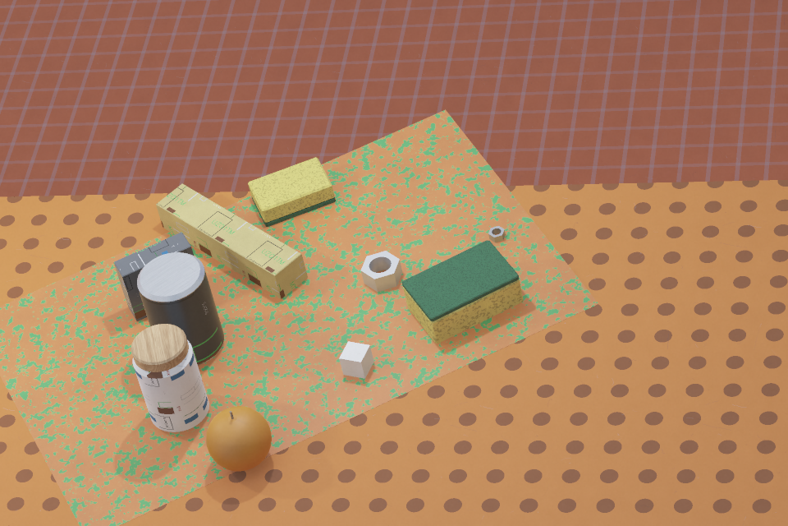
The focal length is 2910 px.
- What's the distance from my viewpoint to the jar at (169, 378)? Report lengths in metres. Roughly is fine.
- 3.0 m
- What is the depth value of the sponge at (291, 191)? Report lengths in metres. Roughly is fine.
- 3.3 m
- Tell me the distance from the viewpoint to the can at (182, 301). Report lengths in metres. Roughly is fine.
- 3.1 m
